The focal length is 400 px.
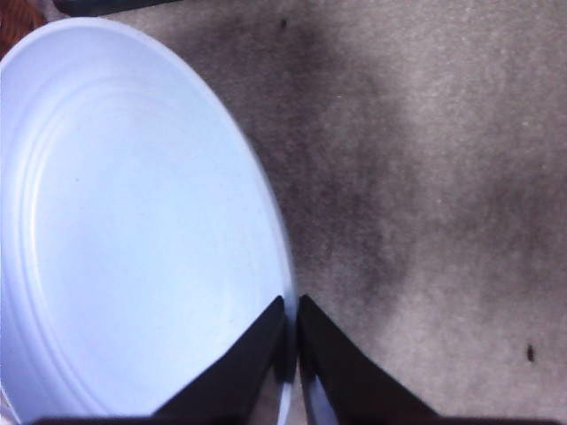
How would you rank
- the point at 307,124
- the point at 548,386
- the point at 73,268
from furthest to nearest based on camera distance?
the point at 73,268 → the point at 307,124 → the point at 548,386

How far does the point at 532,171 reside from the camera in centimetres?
13.6

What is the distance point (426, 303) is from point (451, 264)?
18 mm

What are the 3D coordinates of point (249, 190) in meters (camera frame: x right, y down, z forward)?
(-0.014, -0.007, 0.135)

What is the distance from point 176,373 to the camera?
0.17 meters

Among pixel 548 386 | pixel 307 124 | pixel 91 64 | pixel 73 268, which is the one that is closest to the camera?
pixel 548 386

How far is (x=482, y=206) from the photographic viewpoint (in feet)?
0.47

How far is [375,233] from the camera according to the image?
16.2cm

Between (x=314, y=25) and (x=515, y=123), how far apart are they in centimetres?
9.3

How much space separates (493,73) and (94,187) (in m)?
0.17

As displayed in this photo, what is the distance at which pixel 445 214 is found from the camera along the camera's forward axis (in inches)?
5.87

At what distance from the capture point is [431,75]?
15.2 centimetres

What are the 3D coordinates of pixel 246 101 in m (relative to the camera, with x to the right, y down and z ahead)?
(-0.022, -0.053, 0.194)

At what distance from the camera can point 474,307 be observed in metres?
0.14

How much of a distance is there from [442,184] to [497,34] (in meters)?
0.06

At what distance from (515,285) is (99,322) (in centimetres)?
18.2

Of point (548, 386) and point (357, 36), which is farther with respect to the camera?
point (357, 36)

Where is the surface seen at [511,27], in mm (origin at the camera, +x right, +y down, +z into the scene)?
(76, -64, 139)

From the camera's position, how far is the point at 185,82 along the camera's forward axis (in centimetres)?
13.3

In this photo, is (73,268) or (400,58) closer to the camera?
(400,58)

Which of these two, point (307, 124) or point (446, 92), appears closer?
point (446, 92)

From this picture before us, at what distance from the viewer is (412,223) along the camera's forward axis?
15.5 centimetres

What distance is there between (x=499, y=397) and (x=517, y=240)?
5.5 cm
